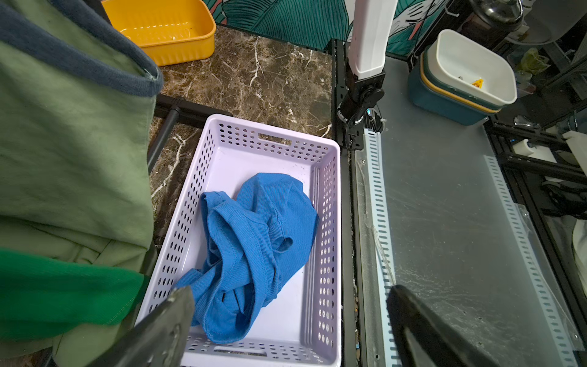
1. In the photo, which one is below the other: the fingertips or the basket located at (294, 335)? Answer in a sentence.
The basket located at (294, 335) appears below the fingertips in the photo.
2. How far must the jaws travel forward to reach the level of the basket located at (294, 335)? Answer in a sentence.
Measured along the approach axis, the fingertips are short of the basket located at (294, 335) by 12.7 cm.
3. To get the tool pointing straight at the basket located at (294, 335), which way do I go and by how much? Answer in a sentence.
Aligning the claw with the basket located at (294, 335) in the gripper's own frame takes 1.0 cm to the right and 27.6 cm down.
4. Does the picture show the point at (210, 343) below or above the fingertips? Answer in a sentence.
In the picture, the point at (210, 343) is below the fingertips.
